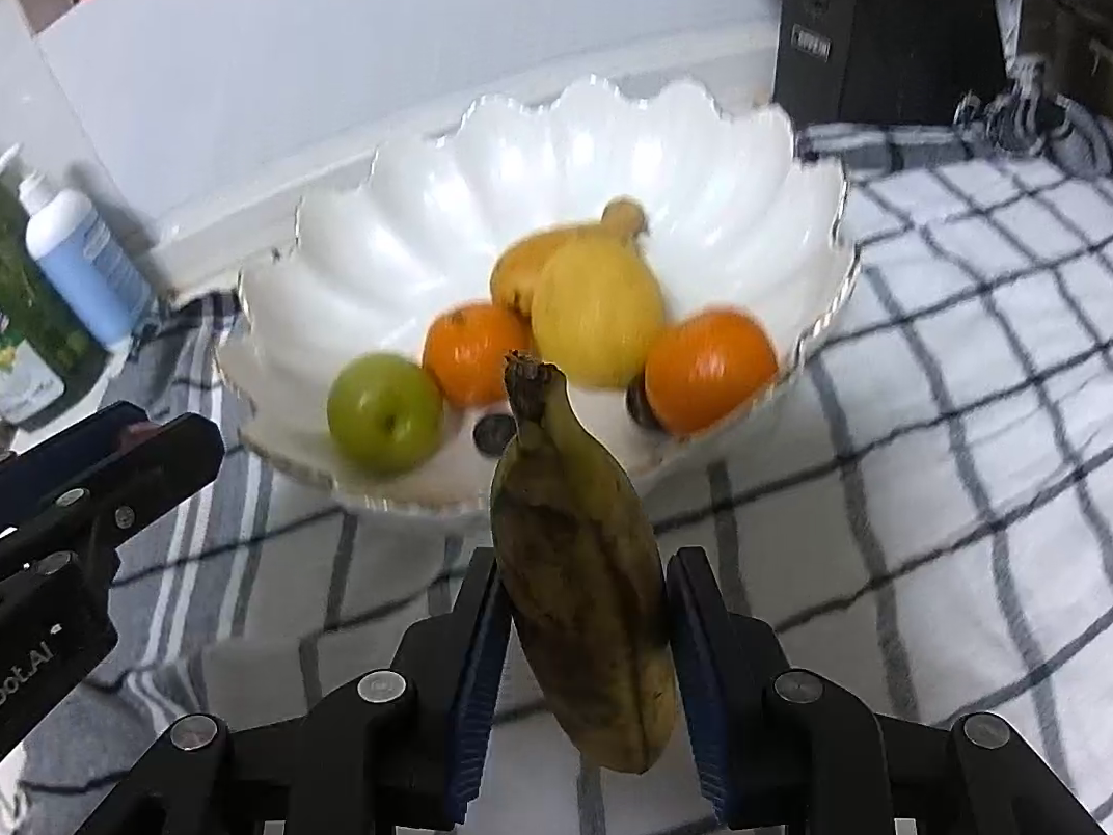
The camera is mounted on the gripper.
**Judging by the image, how wide do you think the browned banana seen at column 584, row 588 is? A rough figure will do.**
3 cm

**Give an estimate of the distance between the checked cloth seen at column 1046, row 432 and the browned banana seen at column 584, row 588. A rough figure will do.**
23 cm

**Please identify which of the checked cloth seen at column 1046, row 432 and the bowl seen at column 578, row 152 is nearest the camera.**
the checked cloth

